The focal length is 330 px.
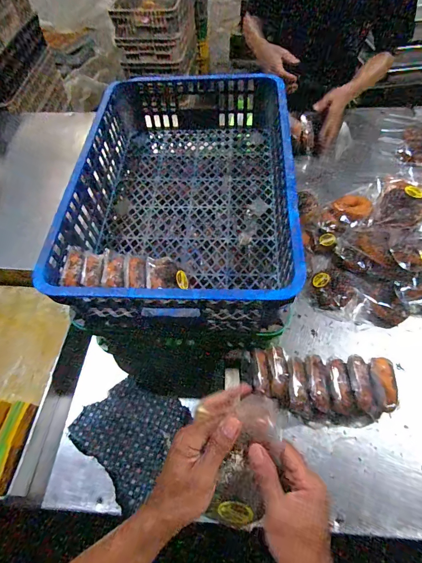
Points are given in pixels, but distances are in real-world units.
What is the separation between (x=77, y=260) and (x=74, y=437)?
0.328 m

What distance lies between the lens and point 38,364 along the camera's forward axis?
72.8 cm

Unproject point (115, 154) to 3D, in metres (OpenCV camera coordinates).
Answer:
(-0.231, -0.309, 0.798)

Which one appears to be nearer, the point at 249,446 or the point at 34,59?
the point at 249,446

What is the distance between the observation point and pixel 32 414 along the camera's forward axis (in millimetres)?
589

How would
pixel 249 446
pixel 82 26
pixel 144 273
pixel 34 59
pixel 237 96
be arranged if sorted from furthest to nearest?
pixel 82 26 > pixel 34 59 > pixel 237 96 > pixel 144 273 > pixel 249 446

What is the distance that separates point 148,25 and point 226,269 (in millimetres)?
1775

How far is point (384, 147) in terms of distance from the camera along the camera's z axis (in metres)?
1.007

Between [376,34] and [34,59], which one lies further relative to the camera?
[34,59]

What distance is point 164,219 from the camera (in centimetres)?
72.7

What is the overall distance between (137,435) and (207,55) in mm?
2196

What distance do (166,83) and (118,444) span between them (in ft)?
2.713

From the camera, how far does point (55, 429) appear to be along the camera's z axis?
0.643 m

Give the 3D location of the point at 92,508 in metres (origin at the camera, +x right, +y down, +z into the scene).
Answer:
(-0.204, 0.393, 0.566)

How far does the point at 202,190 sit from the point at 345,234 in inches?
13.82

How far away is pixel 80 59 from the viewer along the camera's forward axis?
91.14 inches

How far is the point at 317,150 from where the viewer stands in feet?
3.147

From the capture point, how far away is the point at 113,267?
55.4 cm

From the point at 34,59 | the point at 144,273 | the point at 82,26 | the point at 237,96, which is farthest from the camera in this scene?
the point at 82,26

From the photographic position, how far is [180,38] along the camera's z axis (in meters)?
1.824

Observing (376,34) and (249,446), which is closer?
(249,446)

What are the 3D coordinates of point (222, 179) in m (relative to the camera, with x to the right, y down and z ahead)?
(0.028, -0.241, 0.779)

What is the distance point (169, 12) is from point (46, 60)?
30.12 inches
